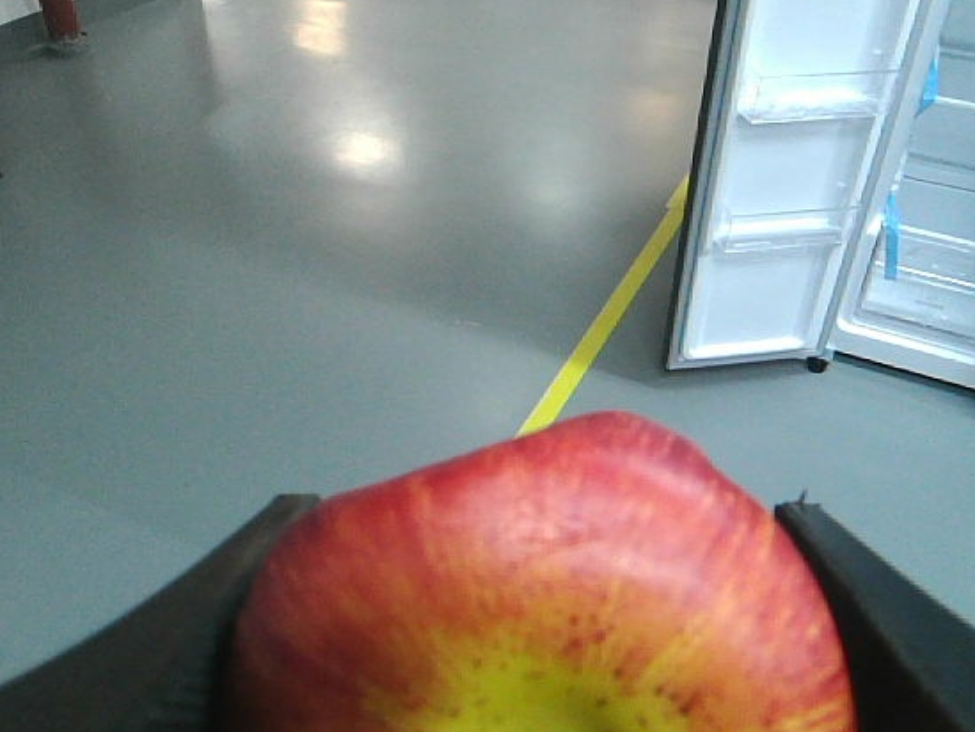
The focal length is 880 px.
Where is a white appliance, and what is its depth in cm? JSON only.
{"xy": [911, 100], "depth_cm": 165.4}
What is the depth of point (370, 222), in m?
2.458
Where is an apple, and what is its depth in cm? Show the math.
Location: (556, 612)
Edge pixels: (244, 604), (826, 604)
Size in pixels = 826 - 244 = 582 px
Actual size: about 6.0 cm
Distance from the camera = focal length * actual size / size in pixels = 880 * 6.0 / 582 = 9.1 cm
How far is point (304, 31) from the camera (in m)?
3.595
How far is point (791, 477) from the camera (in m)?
1.748
